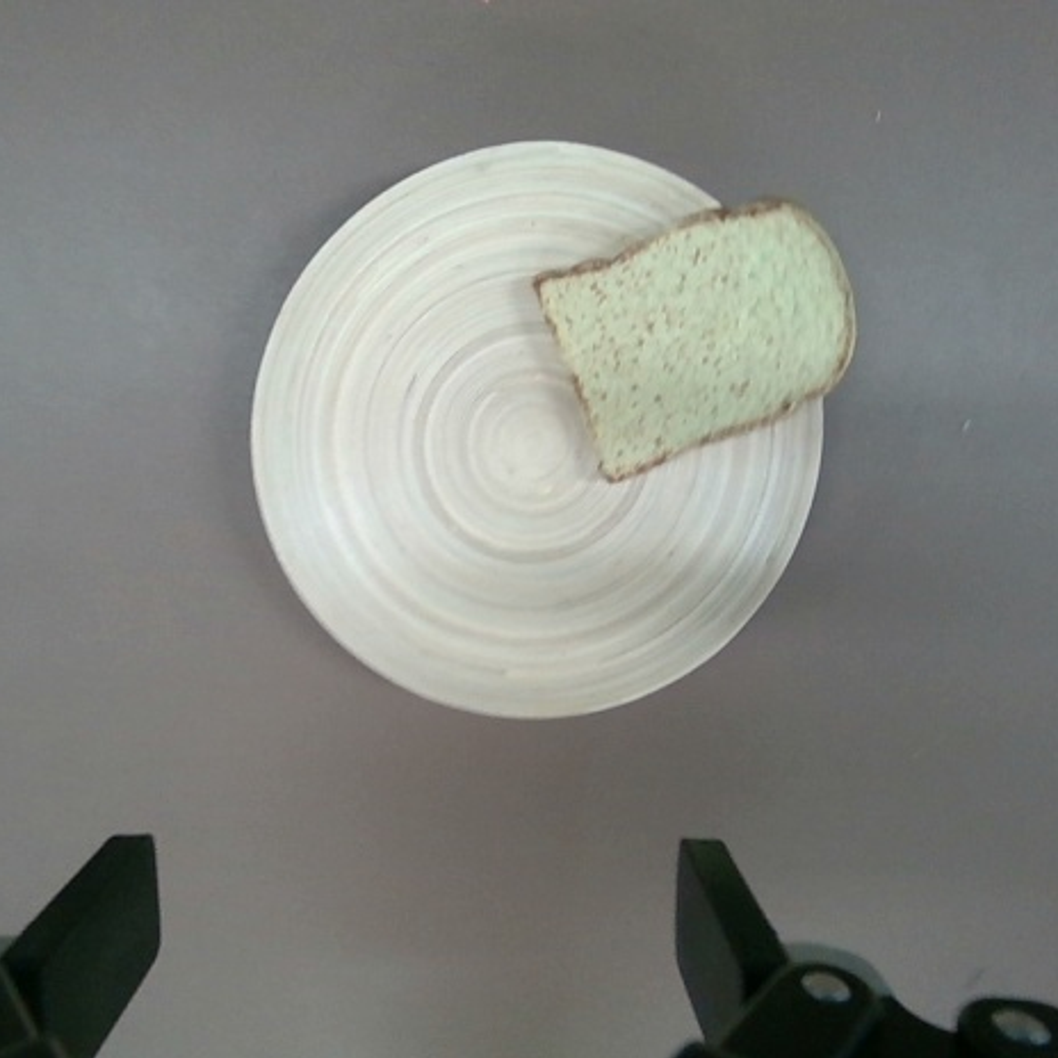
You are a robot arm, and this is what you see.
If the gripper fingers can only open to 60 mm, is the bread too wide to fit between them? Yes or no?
Yes
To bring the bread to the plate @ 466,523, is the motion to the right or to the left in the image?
Left
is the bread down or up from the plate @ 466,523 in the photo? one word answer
Up
